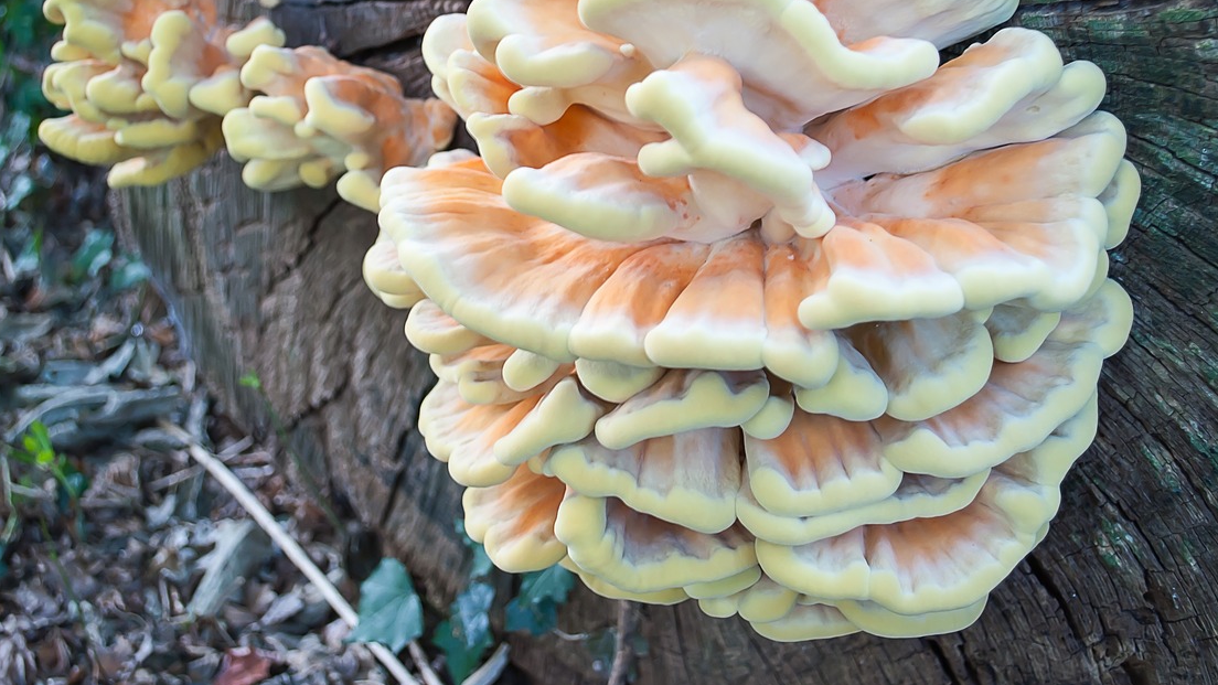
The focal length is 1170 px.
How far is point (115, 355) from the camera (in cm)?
88.6
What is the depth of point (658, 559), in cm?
40.0
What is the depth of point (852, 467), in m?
0.366
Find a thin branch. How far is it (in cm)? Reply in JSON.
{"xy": [622, 646], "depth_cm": 56.8}
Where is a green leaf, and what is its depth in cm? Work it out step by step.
Location: (467, 630)
Edges: (455, 680), (480, 580)
Apparent size = sqrt((480 - 455)**2 + (680 - 580)**2) = 103 px
Physical size ~ 5.6 cm
Depth = focal length * physical size / apparent size = 1170 * 5.6 / 103 = 63.6 cm
